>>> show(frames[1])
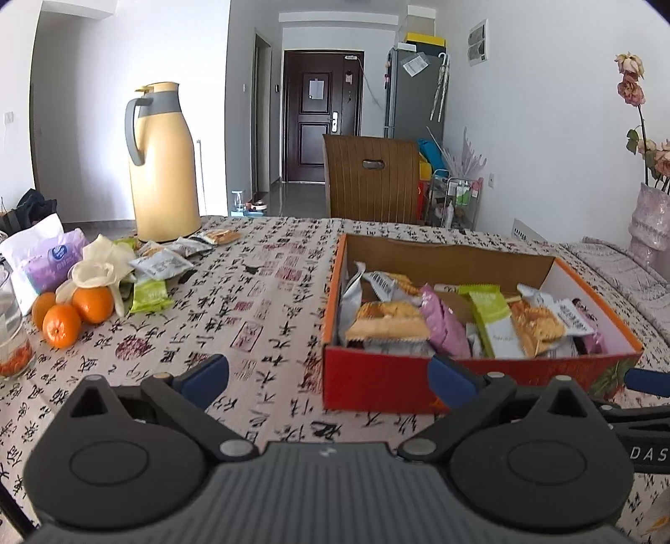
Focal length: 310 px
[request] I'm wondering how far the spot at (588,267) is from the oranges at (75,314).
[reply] 93.5 cm
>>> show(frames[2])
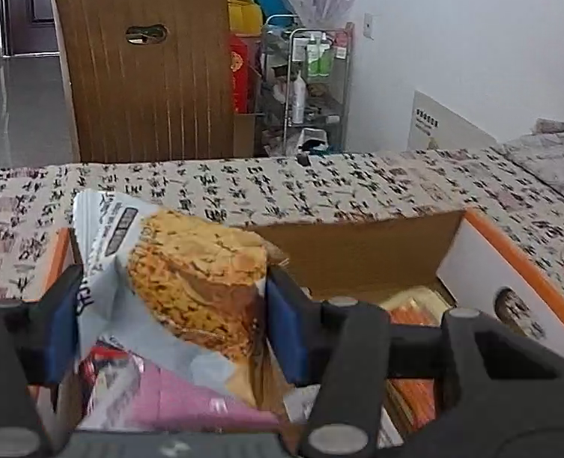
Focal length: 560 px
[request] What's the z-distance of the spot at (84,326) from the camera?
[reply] 12.3 cm
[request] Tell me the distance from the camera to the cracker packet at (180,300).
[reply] 13.3 cm
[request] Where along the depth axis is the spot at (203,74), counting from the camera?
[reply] 118.0 cm
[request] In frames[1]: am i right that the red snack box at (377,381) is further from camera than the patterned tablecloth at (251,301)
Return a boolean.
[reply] false
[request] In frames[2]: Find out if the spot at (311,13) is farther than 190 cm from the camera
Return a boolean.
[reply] true
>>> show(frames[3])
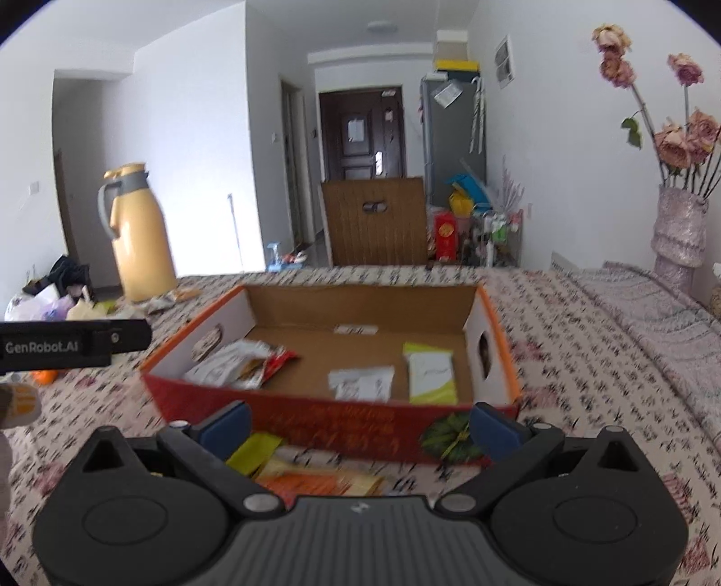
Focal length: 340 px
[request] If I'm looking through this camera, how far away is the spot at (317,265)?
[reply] 325.8 cm
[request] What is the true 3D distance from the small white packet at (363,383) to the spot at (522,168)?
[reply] 195.1 cm
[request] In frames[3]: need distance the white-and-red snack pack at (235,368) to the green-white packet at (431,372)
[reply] 19.1 cm
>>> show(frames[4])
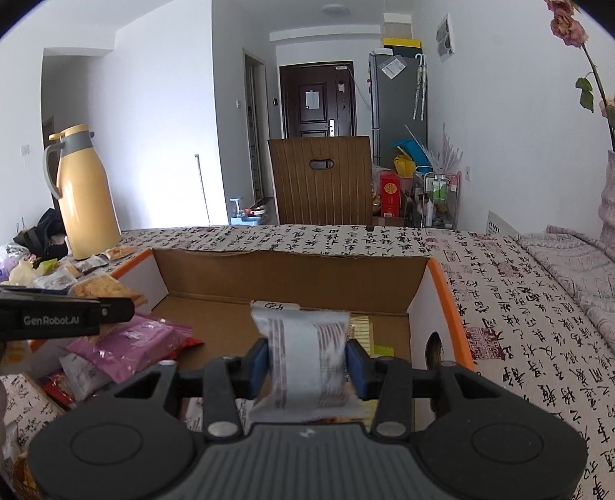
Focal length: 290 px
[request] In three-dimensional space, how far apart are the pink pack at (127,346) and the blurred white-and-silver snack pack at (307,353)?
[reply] 14.6 cm
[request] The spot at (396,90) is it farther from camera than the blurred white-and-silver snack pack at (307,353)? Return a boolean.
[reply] true
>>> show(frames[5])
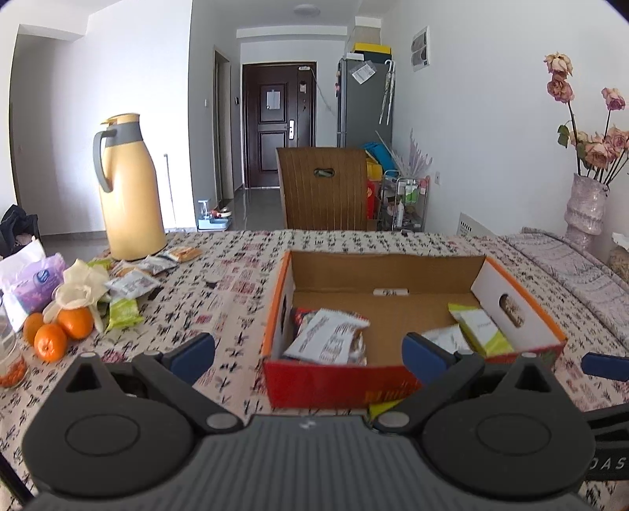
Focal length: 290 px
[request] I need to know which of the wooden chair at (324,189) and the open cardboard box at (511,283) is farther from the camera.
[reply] the wooden chair
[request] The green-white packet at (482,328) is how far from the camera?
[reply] 32.9 cm
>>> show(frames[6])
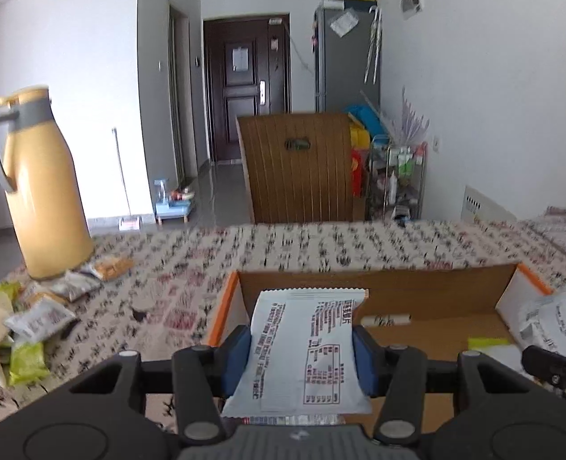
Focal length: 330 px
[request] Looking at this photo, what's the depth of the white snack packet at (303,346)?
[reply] 13.0 cm
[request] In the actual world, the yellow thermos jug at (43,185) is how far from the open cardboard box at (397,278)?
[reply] 51.4 cm
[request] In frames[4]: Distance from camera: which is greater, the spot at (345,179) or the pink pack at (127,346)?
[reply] the spot at (345,179)
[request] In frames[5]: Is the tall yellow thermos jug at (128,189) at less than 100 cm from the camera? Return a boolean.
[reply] true
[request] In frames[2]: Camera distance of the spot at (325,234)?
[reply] 43.3 cm
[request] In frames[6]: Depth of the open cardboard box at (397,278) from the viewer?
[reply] 32.8 cm
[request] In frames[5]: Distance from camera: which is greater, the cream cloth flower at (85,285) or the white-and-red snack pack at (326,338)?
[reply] the cream cloth flower
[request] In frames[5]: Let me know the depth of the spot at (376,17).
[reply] 260.5 cm
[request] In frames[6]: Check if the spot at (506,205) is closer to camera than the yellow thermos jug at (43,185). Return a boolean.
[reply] false
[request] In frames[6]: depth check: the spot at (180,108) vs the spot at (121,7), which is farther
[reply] the spot at (180,108)
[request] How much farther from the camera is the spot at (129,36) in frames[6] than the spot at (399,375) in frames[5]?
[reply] 185.7 cm
